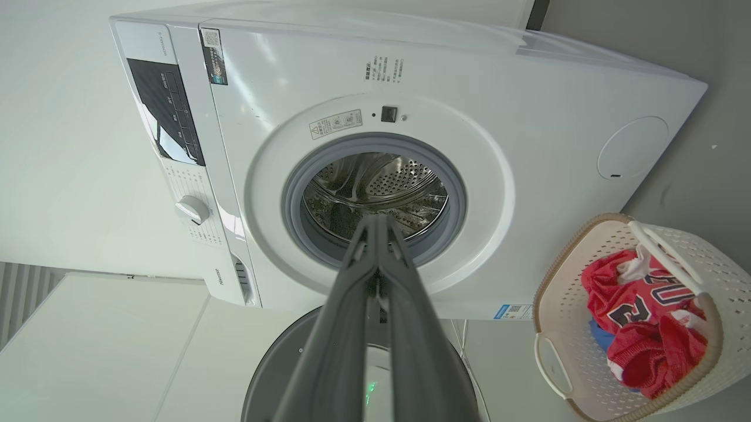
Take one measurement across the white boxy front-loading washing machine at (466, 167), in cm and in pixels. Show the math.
Real size ~ 81.9 cm
Opposite edges: (154, 148), (643, 178)
Size in pixels = sqrt((643 - 154)**2 + (178 - 148)**2) = 490 px
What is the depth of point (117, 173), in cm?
112.9
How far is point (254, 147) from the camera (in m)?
0.439
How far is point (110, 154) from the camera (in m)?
1.078
